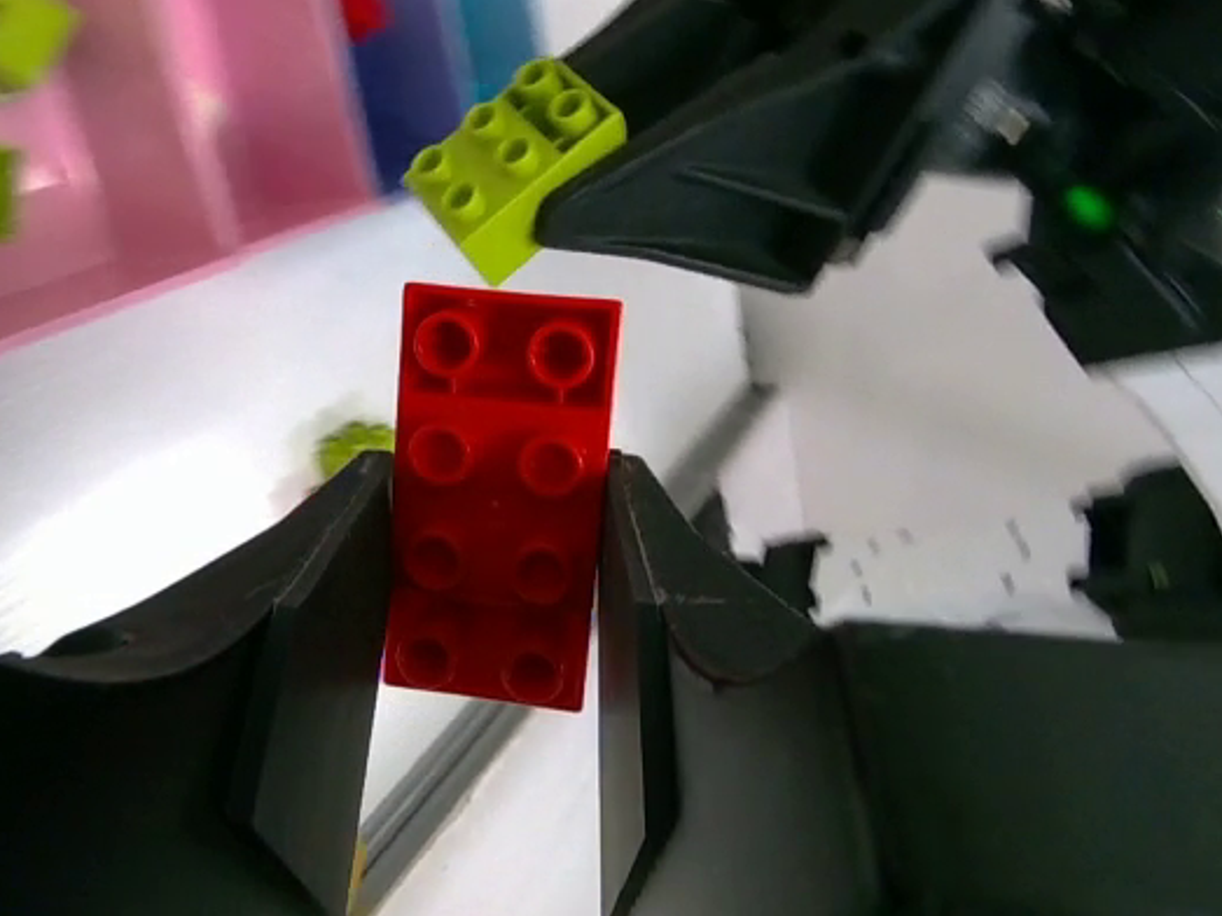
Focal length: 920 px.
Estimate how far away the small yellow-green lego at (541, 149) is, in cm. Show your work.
Actual size ≈ 4.6 cm
Edge pixels: (446, 231), (602, 97)
Size in pixels = √((602 - 446)² + (231 - 97)²) = 206 px
Depth = focal length × actual size / size in pixels = 920 × 4.6 / 206 = 20.5 cm
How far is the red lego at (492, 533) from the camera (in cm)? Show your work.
Actual size ≈ 6.0 cm
Edge pixels: (478, 694), (513, 296)
Size in pixels = √((513 - 478)² + (694 - 296)²) = 400 px
Depth = focal length × actual size / size in pixels = 920 × 6.0 / 400 = 13.8 cm
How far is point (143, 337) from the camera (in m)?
0.367
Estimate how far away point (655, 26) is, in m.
0.230
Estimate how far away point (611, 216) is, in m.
0.210
